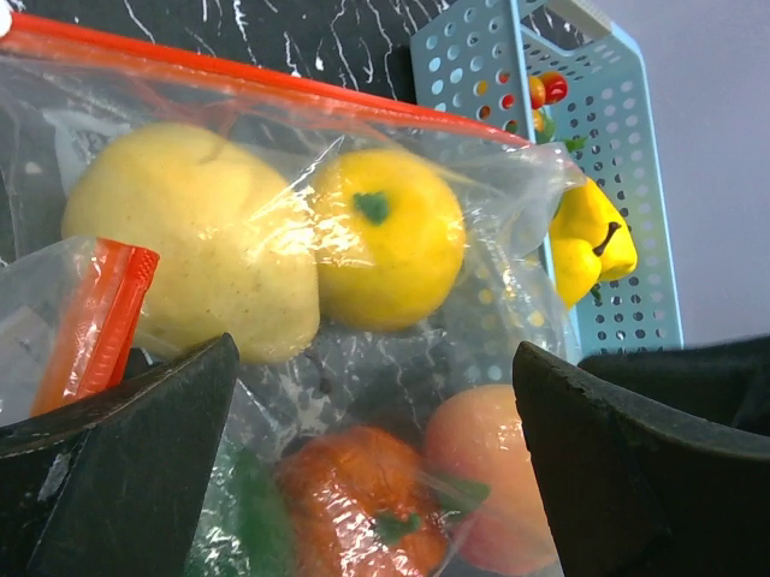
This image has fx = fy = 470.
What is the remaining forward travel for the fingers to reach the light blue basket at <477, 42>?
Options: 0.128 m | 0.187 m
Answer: 0.187 m
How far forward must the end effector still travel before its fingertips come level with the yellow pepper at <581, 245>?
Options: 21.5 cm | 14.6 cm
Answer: 14.6 cm
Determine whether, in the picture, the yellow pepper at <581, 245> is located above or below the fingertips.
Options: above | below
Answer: above
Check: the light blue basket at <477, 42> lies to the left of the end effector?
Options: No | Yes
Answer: No
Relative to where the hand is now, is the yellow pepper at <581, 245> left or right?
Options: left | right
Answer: right
